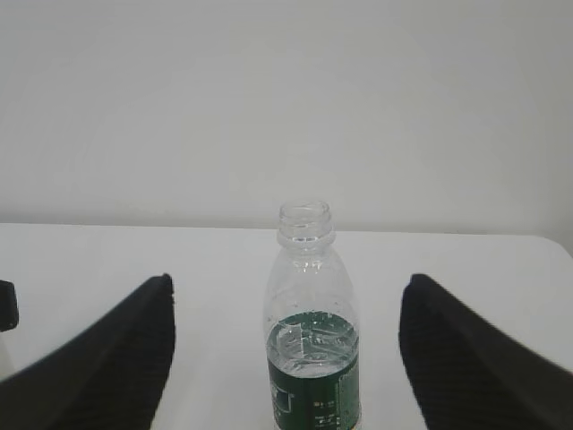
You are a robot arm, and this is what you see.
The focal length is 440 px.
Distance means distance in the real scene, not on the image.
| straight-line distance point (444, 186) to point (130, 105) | 40 cm |
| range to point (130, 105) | 55 cm |
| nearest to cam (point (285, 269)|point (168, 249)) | Point (285, 269) |
